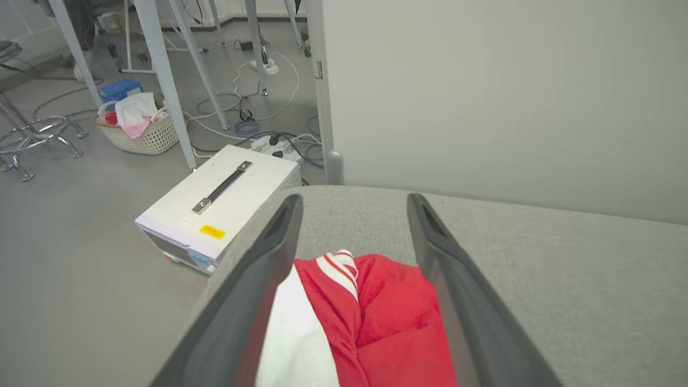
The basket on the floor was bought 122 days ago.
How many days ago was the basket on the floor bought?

The basket was bought 122 days ago.

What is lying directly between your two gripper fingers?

A red and white cloth item

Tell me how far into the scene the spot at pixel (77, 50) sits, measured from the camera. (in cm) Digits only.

106.9

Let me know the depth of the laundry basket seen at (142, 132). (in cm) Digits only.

97.5

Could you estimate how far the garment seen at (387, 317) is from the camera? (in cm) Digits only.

20.3

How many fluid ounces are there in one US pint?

16 fluid ounces

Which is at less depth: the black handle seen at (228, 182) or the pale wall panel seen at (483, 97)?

pale wall panel

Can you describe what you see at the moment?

I see a red and white piece of fabric on a grey surface between my gripper's fingers, with a pale panel behind it and a white case, a basket and cables on the floor to the left.

